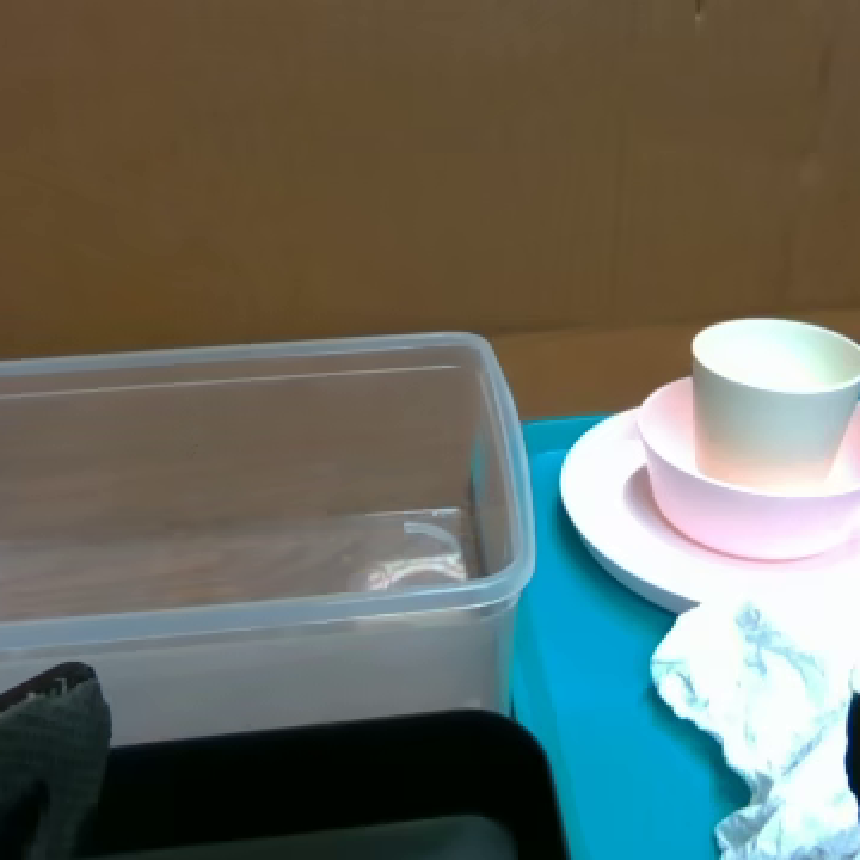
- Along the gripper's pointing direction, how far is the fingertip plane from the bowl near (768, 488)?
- about 229mm
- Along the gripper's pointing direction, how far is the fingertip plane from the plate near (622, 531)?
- about 237mm
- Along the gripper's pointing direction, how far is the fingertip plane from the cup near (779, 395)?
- about 227mm
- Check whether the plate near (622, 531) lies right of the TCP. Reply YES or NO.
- YES
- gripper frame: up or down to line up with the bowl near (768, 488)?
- down
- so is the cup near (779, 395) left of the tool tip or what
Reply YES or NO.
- NO
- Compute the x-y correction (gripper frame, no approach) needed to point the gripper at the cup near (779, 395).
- 124mm right, 56mm down
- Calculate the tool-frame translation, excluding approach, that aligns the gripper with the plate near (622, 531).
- 66mm right, 130mm down
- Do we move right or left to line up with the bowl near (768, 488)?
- right
